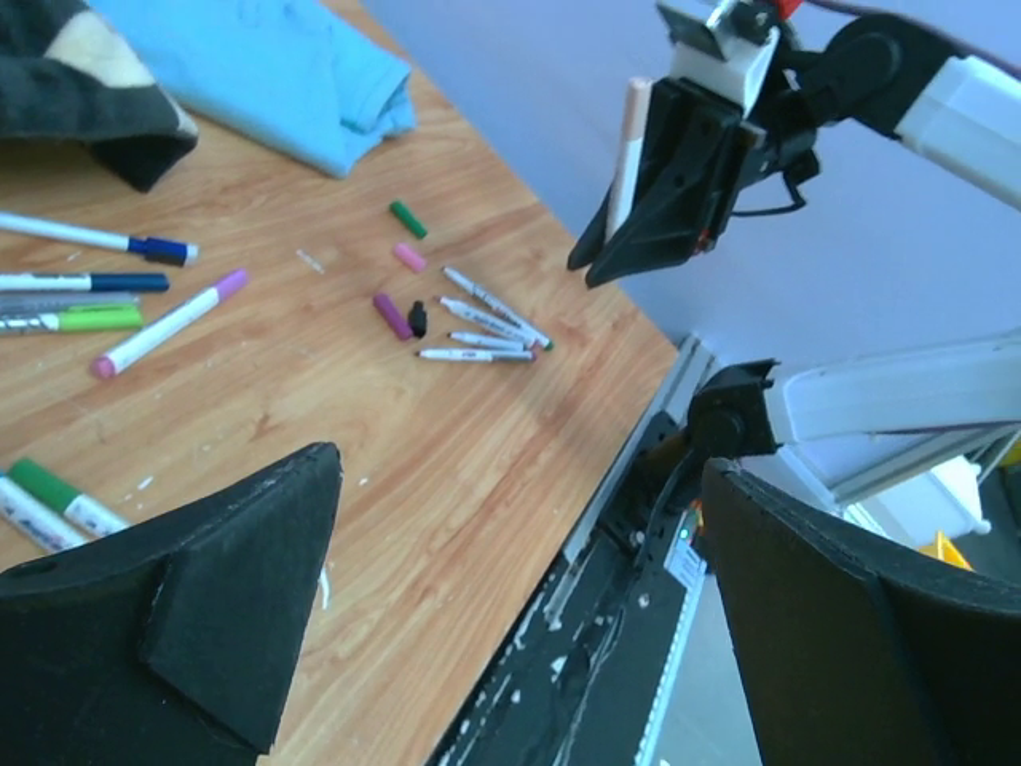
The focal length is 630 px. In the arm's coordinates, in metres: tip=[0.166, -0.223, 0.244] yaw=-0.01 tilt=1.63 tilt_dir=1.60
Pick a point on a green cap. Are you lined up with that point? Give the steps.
Green cap: at (55, 493)
Where the gripper would land if lowered vertically: (227, 710)
Gap right in the picture: about -0.110 m
Gap up in the picture: about 0.071 m
Picture right, in the arm's axes = (cos(yaw), sin(yaw)) = (cos(-0.01), sin(-0.01)) = (1.000, -0.010)
Picture up, in the arm's axes = (-sin(yaw), cos(yaw)) = (0.010, 1.000)
Move = gap right * picture right + gap up * picture up = -0.110 * (1.000, -0.010) + 0.071 * (0.010, 1.000) = (-0.109, 0.072) m
Target = tip + move = (0.166, -0.223) + (-0.109, 0.072) = (0.057, -0.151) m
Length of the move = sqrt((-0.109)^2 + 0.072^2) = 0.131 m
Lined up (within 0.02 m)? 0.131 >= 0.02, so no
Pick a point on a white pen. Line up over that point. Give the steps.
White pen: at (476, 291)
Where the gripper would land if lowered vertically: (227, 710)
Gap right in the picture: about 0.095 m
Gap up in the picture: about 0.380 m
Picture right, in the arm's axes = (cos(yaw), sin(yaw)) = (cos(-0.01), sin(-0.01)) = (1.000, -0.010)
Picture up, in the arm's axes = (-sin(yaw), cos(yaw)) = (0.010, 1.000)
Move = gap right * picture right + gap up * picture up = 0.095 * (1.000, -0.010) + 0.380 * (0.010, 1.000) = (0.099, 0.379) m
Target = tip + move = (0.166, -0.223) + (0.099, 0.379) = (0.265, 0.156) m
Length of the move = sqrt(0.099^2 + 0.379^2) = 0.392 m
Lined up before moving (within 0.02 m)? 0.392 >= 0.02, so no
